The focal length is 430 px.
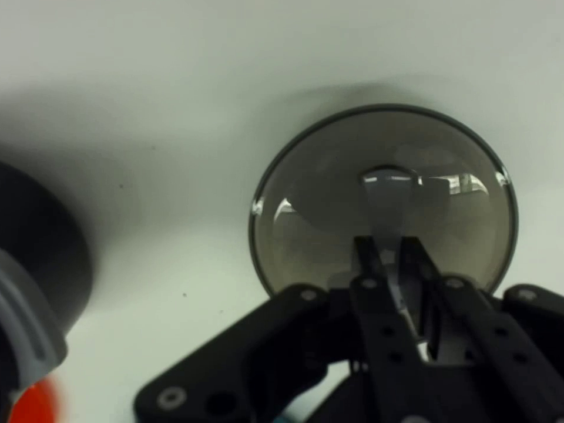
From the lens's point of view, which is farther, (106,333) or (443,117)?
(106,333)

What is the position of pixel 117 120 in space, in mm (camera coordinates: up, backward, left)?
(42, -202, 75)

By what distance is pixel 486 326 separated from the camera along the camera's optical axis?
9.7cm

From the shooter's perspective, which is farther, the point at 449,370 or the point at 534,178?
the point at 534,178

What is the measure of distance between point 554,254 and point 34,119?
0.260 meters

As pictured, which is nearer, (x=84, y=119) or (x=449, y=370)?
(x=449, y=370)

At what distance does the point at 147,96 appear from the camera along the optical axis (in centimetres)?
19.7

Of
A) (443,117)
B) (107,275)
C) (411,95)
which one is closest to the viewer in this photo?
(443,117)

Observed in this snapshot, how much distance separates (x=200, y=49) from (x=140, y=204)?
8.0cm

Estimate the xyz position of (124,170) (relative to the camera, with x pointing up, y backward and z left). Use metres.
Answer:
(0.020, -0.211, 0.075)

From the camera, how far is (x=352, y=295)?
121 mm

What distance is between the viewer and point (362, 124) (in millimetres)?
171

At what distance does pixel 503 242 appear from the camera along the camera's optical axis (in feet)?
0.594

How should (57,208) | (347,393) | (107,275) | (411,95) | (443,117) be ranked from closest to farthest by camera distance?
(347,393) → (443,117) → (411,95) → (57,208) → (107,275)

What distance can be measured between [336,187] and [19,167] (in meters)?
0.154

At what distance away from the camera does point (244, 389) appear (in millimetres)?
89

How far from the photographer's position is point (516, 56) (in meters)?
0.179

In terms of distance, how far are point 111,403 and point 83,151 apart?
15.6 cm

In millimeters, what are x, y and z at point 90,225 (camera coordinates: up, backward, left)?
(-7, -224, 97)

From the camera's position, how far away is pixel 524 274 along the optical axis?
217 mm

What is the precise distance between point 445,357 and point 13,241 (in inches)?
6.35

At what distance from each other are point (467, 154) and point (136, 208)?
156 mm

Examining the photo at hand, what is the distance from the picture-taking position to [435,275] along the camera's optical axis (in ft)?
0.432
